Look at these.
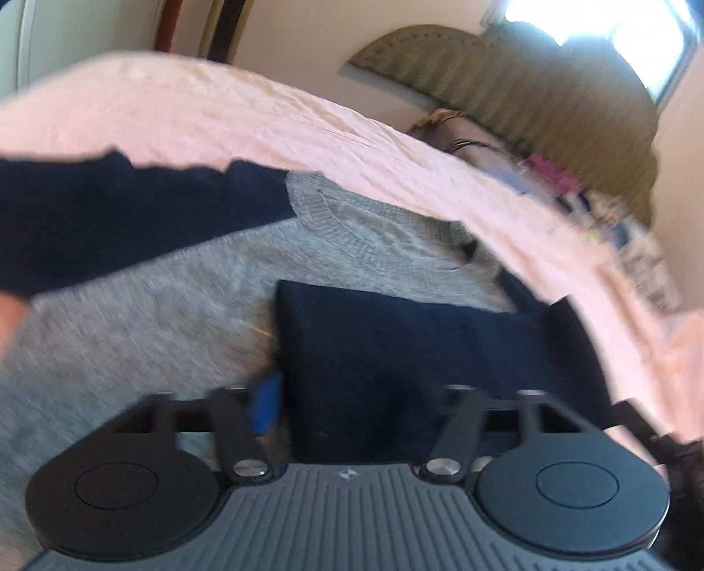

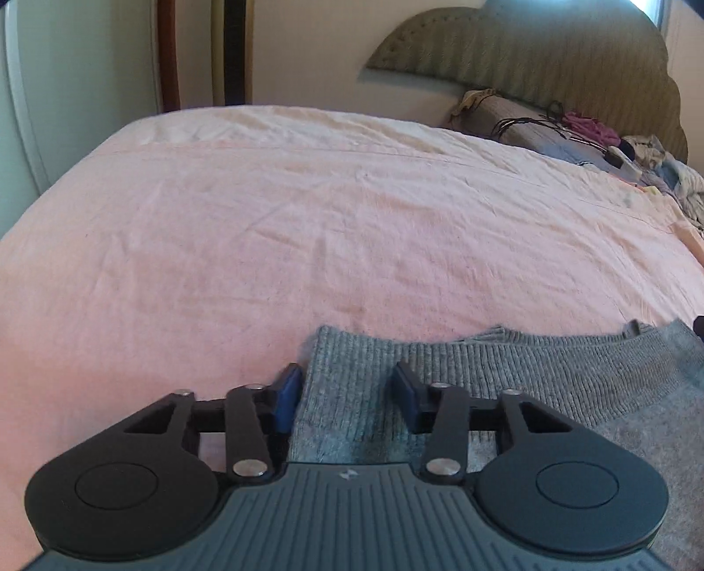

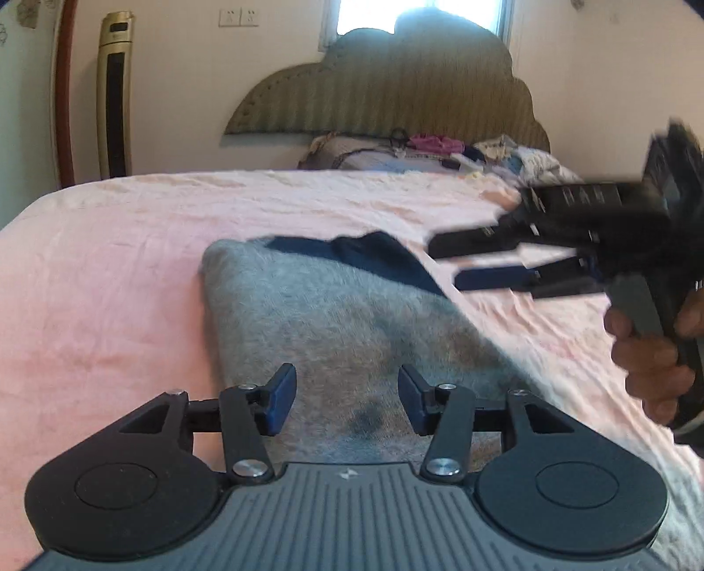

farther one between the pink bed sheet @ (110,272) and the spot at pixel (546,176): spot at pixel (546,176)
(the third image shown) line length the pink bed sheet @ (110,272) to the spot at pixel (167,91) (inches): 45.0
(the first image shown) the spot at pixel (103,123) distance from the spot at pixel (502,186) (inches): 22.7
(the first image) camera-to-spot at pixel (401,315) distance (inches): 7.7
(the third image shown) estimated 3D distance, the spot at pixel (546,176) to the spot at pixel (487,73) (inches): 29.0
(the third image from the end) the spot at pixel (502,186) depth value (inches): 20.1
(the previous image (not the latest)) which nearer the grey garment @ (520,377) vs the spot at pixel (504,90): grey garment @ (520,377)
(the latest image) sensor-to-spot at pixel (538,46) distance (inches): 54.2
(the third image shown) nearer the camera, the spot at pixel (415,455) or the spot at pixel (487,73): spot at pixel (415,455)
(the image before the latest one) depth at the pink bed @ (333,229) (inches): 8.7
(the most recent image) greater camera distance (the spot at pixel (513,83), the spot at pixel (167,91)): spot at pixel (513,83)
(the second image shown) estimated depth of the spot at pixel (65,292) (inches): 6.1
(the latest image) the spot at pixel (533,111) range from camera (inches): 64.0
